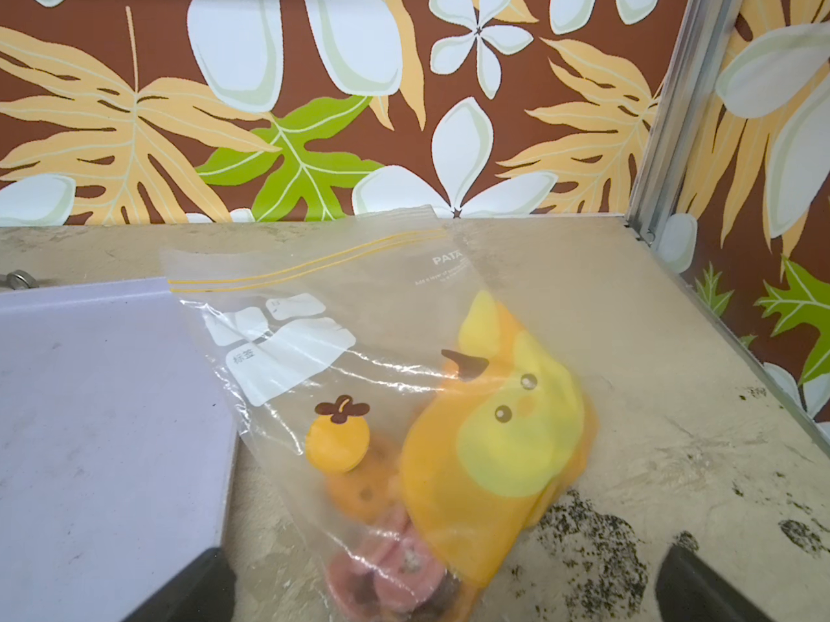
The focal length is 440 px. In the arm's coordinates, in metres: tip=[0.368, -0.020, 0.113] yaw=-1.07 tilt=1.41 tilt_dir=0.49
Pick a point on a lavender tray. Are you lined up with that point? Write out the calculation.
Lavender tray: at (13, 441)
Spot straight below the gripper: below the image
Offset right in the image ~ -0.229 m
Offset up in the image ~ 0.106 m
Image right, in the arm's axes = (cos(yaw), sin(yaw)) = (cos(-1.07), sin(-1.07)) = (0.480, -0.877)
Image up, in the arm's axes = (-sin(yaw), cos(yaw)) = (0.877, 0.480)
Move = offset right * image right + offset up * image up = -0.229 * (0.480, -0.877) + 0.106 * (0.877, 0.480) = (-0.017, 0.252) m
Target = tip + move = (0.368, -0.020) + (-0.017, 0.252) = (0.351, 0.232) m
Length of the move = sqrt((-0.017)**2 + 0.252**2) = 0.253 m
Lined up (within 0.02 m)? 0.253 >= 0.02, so no
